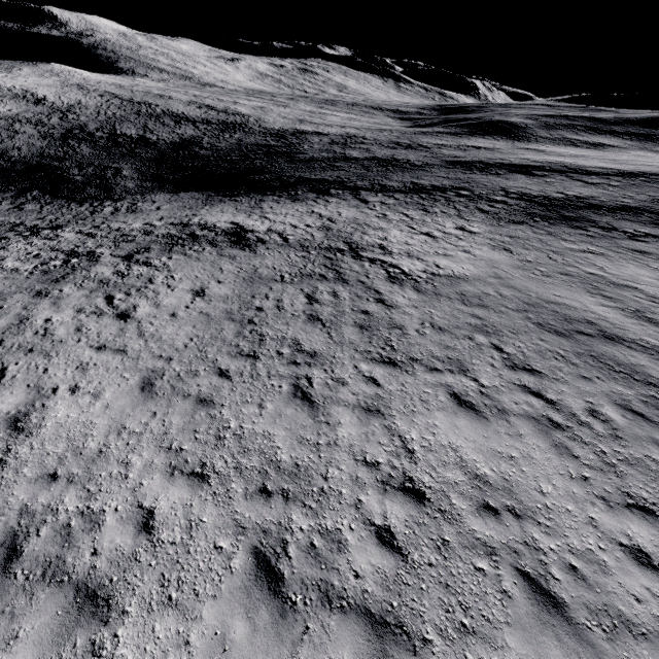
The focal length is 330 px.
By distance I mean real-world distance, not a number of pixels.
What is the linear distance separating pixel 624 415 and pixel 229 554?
9442mm

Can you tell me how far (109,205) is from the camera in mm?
38219

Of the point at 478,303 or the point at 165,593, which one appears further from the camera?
the point at 478,303

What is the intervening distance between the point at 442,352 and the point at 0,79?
120 m

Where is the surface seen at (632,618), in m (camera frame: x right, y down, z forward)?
(4.30, 4.09, 4.67)

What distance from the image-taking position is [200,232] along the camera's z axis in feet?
79.9

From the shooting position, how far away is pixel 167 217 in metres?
30.4

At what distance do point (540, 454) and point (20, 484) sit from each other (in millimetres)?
10373

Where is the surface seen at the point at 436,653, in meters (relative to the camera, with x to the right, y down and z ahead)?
(1.39, 4.22, 4.29)

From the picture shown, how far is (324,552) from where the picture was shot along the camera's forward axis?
17.4ft

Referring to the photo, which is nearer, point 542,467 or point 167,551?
point 167,551

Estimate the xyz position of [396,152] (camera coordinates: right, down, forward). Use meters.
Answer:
(10.91, -28.56, 53.28)

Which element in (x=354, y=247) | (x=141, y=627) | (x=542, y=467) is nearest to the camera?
(x=141, y=627)

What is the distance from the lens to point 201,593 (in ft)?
15.7

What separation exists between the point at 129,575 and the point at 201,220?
27.7 metres

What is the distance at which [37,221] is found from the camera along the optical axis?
107 ft

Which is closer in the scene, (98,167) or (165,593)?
(165,593)

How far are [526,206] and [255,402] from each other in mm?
29295

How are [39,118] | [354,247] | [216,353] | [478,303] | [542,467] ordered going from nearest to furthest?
[542,467] → [216,353] → [478,303] → [354,247] → [39,118]

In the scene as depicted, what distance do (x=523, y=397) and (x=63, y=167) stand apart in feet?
224

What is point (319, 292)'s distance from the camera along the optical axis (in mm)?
14219

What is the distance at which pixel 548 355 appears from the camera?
1028 cm

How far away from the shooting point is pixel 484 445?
724 cm
